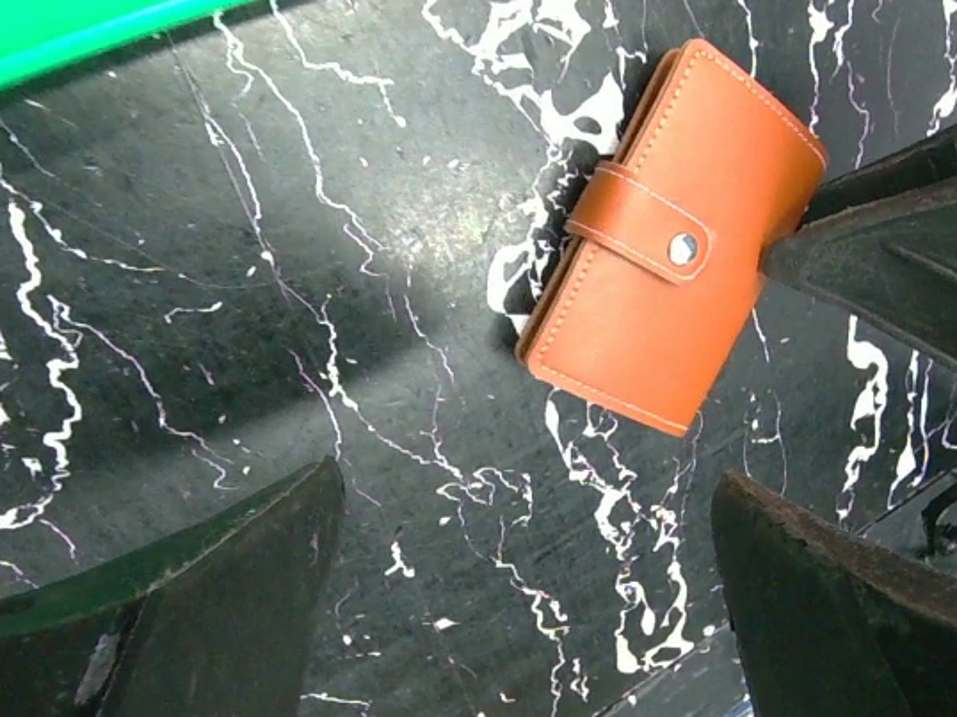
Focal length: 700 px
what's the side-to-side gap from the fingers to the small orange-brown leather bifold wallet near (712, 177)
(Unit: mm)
54 millimeters right

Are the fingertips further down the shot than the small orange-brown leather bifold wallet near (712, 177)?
yes

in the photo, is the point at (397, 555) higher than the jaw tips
no

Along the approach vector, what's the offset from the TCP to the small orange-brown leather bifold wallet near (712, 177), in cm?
about 9.8 centimeters

